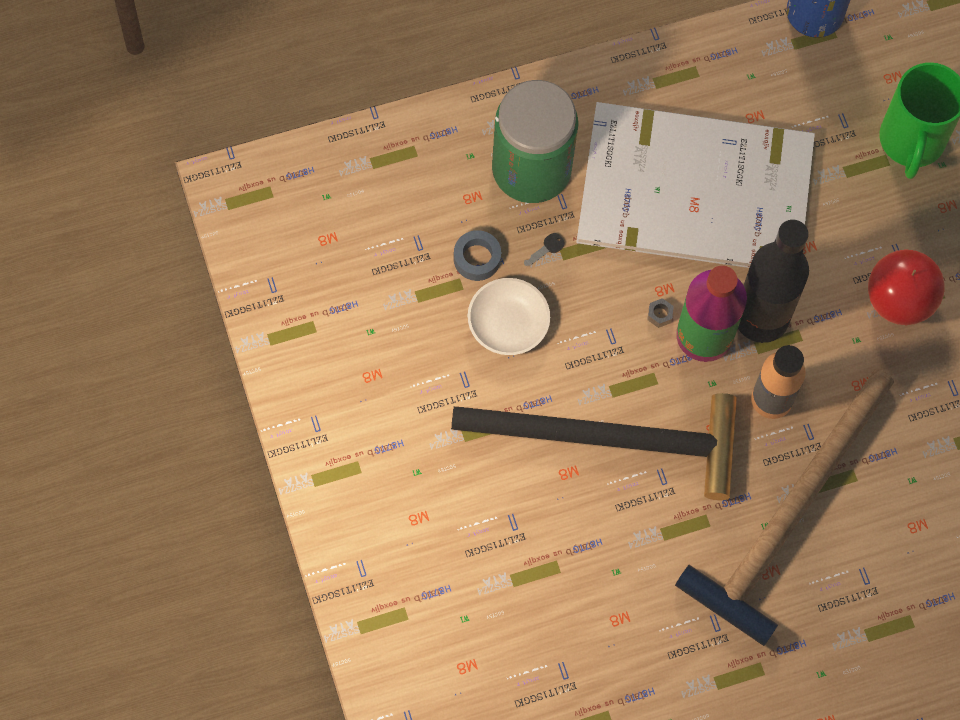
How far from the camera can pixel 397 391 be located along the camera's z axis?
2.549 metres

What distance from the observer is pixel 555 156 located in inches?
99.07

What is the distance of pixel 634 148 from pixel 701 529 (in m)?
0.436

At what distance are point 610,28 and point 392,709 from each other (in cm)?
160.3

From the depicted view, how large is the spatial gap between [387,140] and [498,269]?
196 millimetres

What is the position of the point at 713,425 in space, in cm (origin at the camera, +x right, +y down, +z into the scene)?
(24.6, 6.9, 252.1)

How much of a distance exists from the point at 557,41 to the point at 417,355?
128.4 cm

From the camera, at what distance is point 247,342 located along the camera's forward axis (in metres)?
2.563

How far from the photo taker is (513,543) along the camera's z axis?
2495 millimetres

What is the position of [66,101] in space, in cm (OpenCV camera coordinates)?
(-63.5, -39.7, 367.9)

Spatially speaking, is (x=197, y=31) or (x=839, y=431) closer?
(x=839, y=431)

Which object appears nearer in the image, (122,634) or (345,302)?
(345,302)

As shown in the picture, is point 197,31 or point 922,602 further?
point 197,31

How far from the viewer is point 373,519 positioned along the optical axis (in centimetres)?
250.0

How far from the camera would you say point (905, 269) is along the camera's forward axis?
8.303 ft

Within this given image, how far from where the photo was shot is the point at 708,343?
2516 mm

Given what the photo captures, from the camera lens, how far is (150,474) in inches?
136.97
